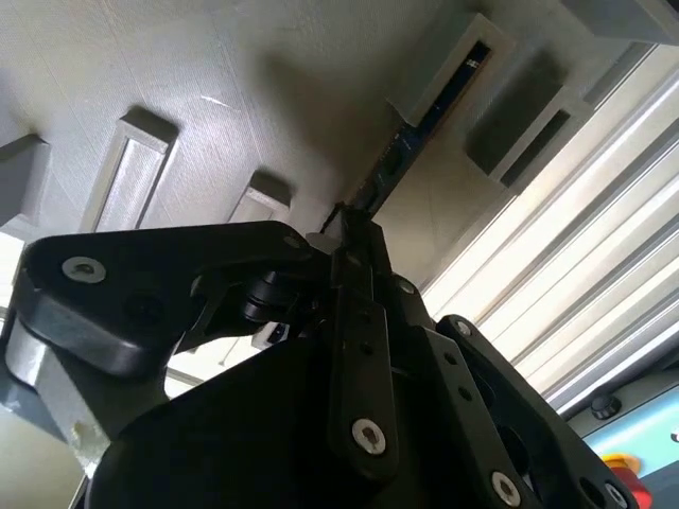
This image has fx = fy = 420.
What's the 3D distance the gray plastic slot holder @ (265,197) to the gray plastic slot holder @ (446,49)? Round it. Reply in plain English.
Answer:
The real-world distance between the gray plastic slot holder @ (265,197) and the gray plastic slot holder @ (446,49) is approximately 3 in.
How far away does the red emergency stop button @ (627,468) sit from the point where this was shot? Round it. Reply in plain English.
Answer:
Relative to the camera, the red emergency stop button @ (627,468) sits at a depth of 9 in.
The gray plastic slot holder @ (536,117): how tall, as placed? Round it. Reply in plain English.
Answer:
As it sits, the gray plastic slot holder @ (536,117) is 1 in tall.
